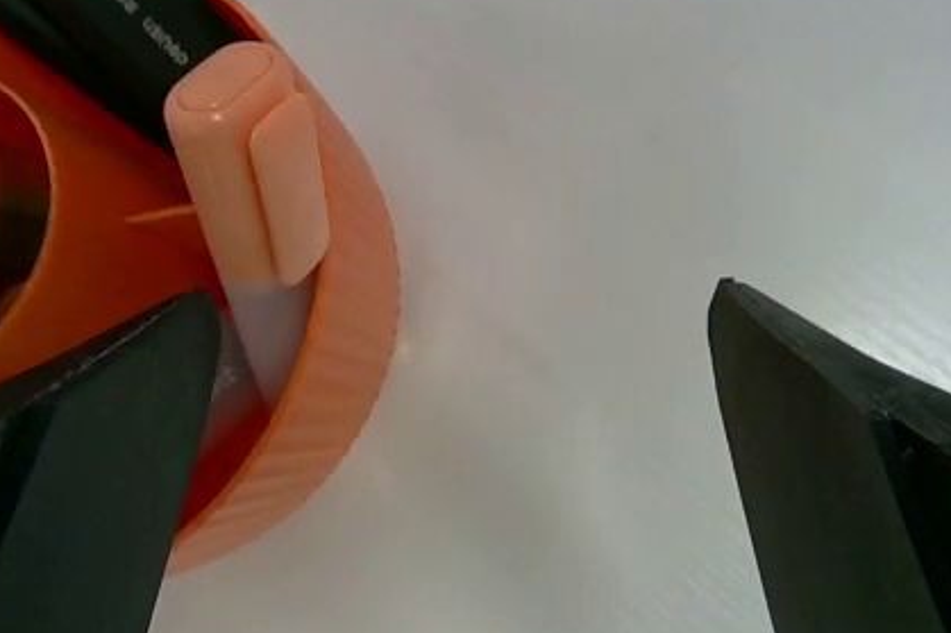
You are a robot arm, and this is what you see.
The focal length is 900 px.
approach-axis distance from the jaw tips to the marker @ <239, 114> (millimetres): 20
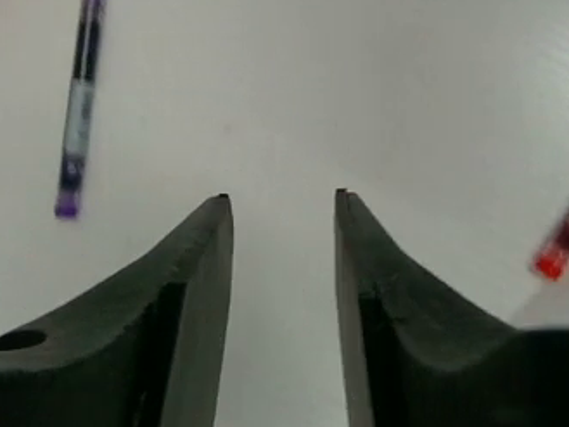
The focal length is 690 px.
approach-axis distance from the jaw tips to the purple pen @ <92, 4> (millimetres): 148
